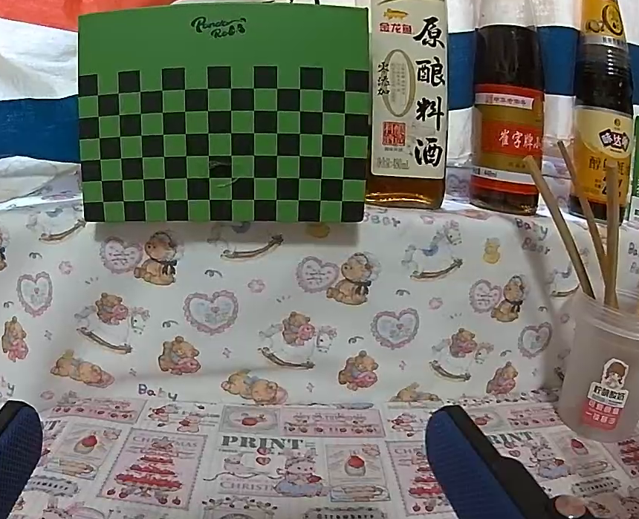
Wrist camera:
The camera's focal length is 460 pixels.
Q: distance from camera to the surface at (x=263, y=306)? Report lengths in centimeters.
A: 30.6 cm
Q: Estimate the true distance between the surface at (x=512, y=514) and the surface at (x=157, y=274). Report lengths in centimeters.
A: 26.8 cm
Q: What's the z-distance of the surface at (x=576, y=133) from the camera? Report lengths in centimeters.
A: 36.1 cm
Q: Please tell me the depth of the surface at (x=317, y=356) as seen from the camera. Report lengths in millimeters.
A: 324 mm
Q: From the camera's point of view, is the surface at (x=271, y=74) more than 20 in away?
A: No
